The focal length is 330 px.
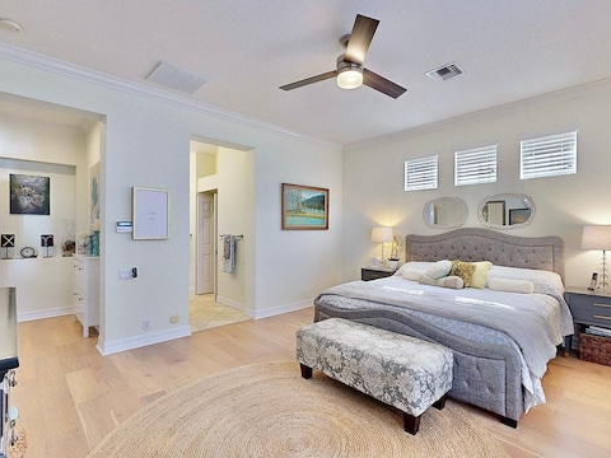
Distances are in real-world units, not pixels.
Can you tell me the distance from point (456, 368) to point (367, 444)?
885 mm

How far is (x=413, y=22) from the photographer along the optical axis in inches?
98.0

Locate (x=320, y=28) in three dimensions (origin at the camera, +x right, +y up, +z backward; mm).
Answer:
(123, 1578, -2600)

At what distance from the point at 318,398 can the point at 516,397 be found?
1.40 m

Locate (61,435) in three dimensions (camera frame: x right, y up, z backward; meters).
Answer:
(-1.59, -1.36, -2.25)

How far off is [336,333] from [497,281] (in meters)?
1.98

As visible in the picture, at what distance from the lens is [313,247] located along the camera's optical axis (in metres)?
5.75

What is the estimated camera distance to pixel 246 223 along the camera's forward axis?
16.9 ft

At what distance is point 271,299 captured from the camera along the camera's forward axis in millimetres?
5172

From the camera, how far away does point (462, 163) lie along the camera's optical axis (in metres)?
4.58

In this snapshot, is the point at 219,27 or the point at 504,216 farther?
the point at 504,216

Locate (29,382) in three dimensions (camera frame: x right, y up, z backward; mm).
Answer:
(-2363, -1321, -2969)

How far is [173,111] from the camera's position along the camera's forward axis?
13.4ft

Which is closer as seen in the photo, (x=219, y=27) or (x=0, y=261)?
(x=219, y=27)

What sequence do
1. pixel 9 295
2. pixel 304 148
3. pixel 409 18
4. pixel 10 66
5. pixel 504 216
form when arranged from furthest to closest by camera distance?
1. pixel 304 148
2. pixel 504 216
3. pixel 10 66
4. pixel 409 18
5. pixel 9 295

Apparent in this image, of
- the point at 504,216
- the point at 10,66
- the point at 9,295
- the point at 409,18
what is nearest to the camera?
the point at 9,295

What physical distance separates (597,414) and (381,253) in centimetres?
348

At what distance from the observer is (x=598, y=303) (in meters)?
3.13

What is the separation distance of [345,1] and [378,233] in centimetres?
344

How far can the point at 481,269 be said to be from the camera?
3.68 meters

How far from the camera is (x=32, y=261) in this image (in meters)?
4.99

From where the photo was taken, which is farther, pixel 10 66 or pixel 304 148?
pixel 304 148

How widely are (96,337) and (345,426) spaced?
336cm
